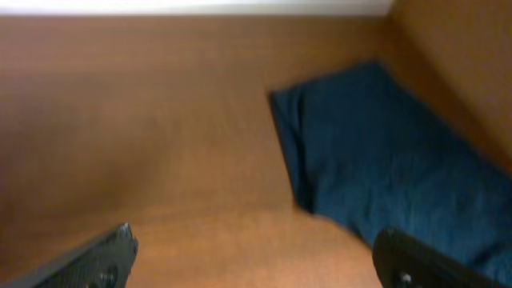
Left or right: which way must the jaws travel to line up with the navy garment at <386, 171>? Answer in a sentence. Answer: In the photo, the navy garment at <386, 171> is found to the right of the gripper.
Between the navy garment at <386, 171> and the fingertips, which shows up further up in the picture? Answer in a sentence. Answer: The navy garment at <386, 171> is further up in the picture.
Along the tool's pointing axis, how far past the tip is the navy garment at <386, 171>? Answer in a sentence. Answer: The navy garment at <386, 171> lies ahead of the gripper tips, along the gripper axis, by 26.2 centimeters.
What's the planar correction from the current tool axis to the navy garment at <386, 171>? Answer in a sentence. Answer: In the gripper's frame, pointing the fingers straight at the navy garment at <386, 171> calls for a shift of 19.6 centimeters right and 12.7 centimeters down.
